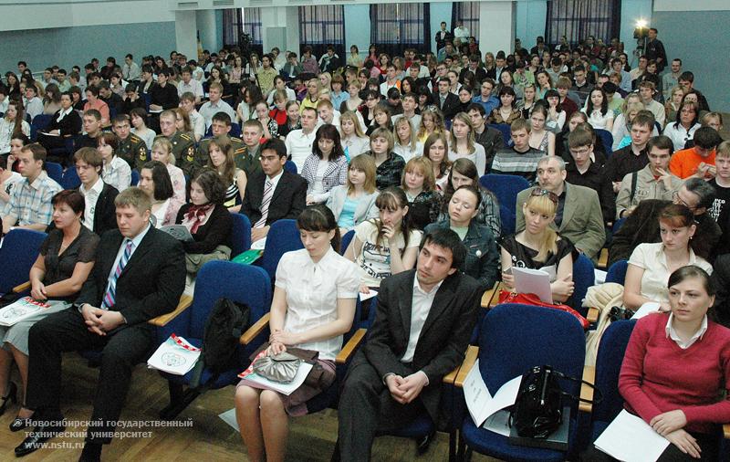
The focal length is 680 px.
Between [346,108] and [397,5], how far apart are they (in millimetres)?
13017

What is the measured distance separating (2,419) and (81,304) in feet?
2.59

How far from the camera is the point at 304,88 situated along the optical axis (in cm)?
1115

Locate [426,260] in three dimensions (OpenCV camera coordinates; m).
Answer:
(0.28, 0.13, 3.09)

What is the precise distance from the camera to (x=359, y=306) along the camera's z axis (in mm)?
3518

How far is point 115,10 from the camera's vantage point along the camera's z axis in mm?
16375

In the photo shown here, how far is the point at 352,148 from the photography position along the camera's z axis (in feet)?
22.6

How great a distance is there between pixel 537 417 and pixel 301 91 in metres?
9.04

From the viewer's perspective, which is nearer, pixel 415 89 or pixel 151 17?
pixel 415 89

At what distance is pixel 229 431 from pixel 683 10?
13483 mm

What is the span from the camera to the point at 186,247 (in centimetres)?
423

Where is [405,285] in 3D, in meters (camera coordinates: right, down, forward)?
(0.19, 0.26, 3.20)

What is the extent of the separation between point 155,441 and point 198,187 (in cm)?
157

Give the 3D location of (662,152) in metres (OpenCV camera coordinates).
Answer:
(2.06, -0.54, 4.71)

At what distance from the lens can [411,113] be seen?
7.98 m

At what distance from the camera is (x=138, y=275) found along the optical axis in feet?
12.1

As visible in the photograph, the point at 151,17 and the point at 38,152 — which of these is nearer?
the point at 38,152

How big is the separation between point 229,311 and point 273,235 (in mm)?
992

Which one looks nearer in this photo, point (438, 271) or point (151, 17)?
point (438, 271)

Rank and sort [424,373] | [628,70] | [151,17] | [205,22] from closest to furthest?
[424,373] < [628,70] < [151,17] < [205,22]

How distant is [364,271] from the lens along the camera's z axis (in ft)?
13.4

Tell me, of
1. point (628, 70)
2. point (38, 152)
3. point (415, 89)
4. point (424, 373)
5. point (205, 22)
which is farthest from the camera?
point (205, 22)

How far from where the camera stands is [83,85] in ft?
46.6
